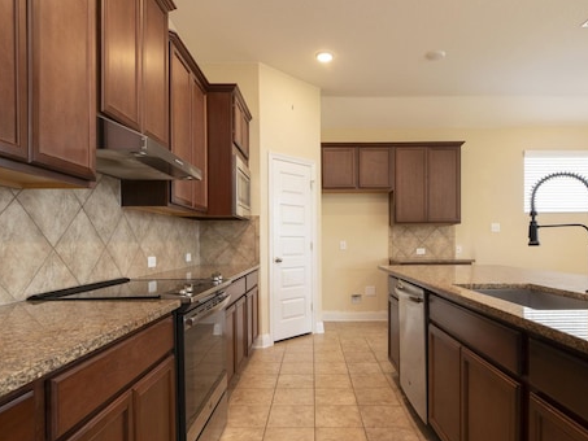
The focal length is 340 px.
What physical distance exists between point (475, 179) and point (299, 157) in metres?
2.80

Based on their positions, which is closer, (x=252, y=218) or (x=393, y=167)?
(x=252, y=218)

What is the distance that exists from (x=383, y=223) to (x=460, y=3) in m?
2.76

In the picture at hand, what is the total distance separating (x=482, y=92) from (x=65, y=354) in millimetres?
5040

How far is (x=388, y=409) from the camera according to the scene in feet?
7.09

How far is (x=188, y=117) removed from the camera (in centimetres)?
261

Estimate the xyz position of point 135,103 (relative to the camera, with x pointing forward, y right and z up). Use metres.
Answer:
(1.73, -0.76, 0.56)

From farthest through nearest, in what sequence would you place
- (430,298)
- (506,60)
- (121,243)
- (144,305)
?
(506,60), (121,243), (430,298), (144,305)

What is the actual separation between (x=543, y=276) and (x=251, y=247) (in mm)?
2571

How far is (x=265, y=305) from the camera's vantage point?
3.57 metres

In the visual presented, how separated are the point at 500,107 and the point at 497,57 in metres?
1.37

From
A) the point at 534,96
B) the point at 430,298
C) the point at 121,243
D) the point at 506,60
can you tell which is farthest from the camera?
the point at 534,96

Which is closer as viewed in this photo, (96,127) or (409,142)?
(96,127)

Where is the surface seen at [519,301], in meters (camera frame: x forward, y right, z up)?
(1.70, 1.21, -0.44)

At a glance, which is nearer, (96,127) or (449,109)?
(96,127)

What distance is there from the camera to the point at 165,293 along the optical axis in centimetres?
153

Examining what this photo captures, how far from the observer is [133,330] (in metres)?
1.08

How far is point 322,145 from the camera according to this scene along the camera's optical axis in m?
4.69

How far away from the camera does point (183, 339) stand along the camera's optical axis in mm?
1446

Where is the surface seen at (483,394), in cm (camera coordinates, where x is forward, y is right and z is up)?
(120, 72, -67)

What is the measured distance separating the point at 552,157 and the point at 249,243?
4694 millimetres

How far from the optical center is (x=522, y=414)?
3.19 feet

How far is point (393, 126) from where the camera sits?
4.98 m
